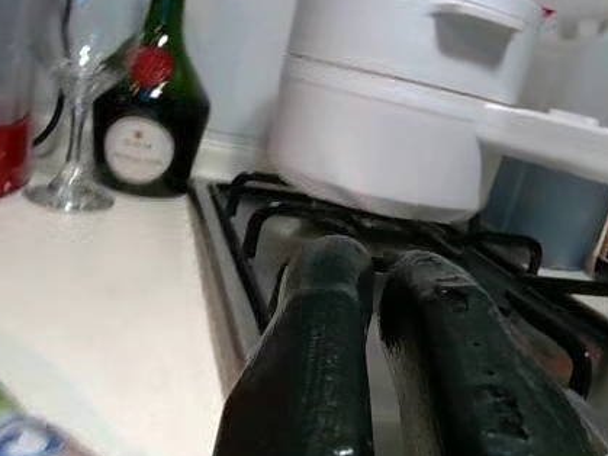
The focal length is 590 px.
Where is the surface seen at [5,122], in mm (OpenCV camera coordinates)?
(-218, -77, 430)

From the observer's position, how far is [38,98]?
50.0cm

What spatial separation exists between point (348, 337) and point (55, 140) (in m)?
0.508

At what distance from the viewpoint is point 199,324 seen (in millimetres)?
312

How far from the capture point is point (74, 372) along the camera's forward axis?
24.5cm

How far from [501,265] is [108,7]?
15.11 inches

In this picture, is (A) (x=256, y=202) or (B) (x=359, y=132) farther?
(A) (x=256, y=202)

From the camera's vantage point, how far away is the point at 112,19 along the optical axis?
469 mm

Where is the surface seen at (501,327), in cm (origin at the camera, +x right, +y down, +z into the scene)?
(2.5, 1.2, 7.2)

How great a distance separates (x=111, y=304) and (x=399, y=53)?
24.8 cm

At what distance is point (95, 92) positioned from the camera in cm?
45.7

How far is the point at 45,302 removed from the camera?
11.85 inches

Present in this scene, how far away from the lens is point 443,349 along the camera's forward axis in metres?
0.069

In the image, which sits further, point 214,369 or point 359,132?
point 359,132

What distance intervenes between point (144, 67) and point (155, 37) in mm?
32

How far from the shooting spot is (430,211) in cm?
43.4

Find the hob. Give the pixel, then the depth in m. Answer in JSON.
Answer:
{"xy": [543, 292], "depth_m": 0.442}

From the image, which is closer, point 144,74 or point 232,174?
point 144,74
